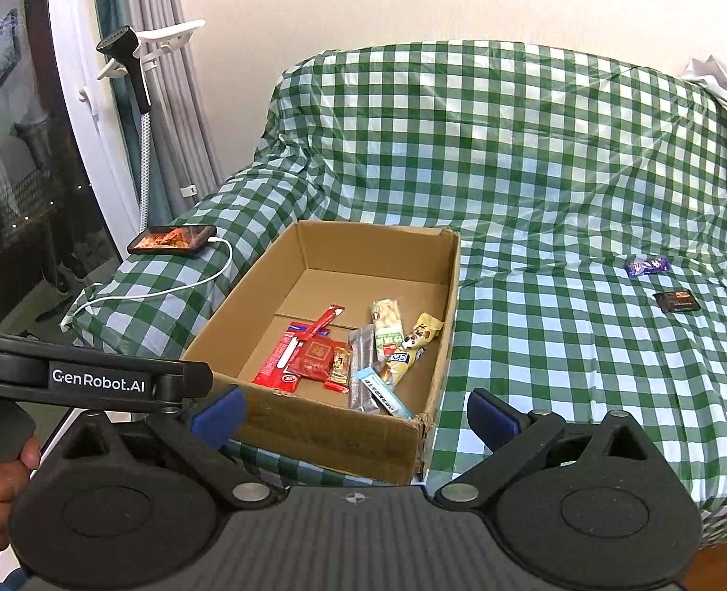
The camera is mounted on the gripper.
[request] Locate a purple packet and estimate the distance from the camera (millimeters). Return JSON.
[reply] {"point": [649, 266], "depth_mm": 578}
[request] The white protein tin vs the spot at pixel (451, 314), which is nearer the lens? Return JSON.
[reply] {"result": null}
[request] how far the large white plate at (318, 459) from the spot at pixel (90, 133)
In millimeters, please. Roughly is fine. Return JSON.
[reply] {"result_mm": null}
